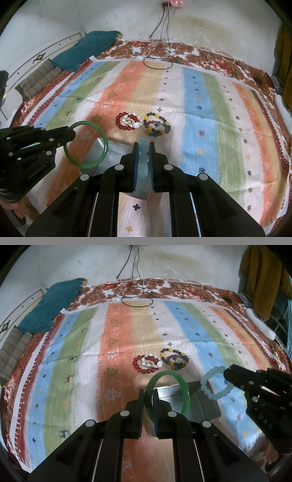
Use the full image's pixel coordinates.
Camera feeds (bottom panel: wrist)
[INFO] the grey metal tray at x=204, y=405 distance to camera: 8.7 in.
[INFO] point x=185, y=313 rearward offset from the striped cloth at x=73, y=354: 7.7 in.
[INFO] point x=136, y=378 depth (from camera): 11.3 in.
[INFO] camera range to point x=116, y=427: 2.4 in.
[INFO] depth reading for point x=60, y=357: 12.6 in.
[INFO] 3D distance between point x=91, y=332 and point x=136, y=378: 11.0 in.
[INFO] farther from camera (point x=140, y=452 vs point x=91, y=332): Point x=91, y=332.
